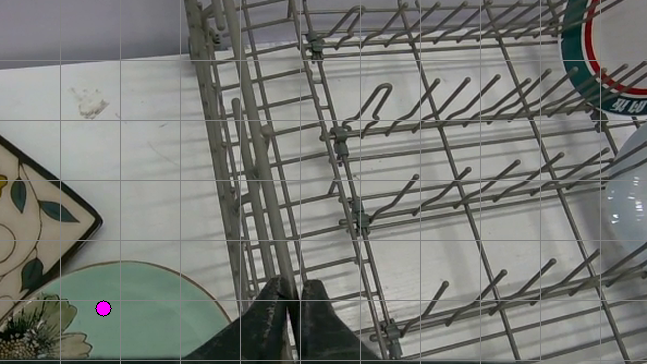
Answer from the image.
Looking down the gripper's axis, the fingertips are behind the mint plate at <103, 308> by 94 mm.
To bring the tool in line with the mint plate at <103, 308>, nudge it left.
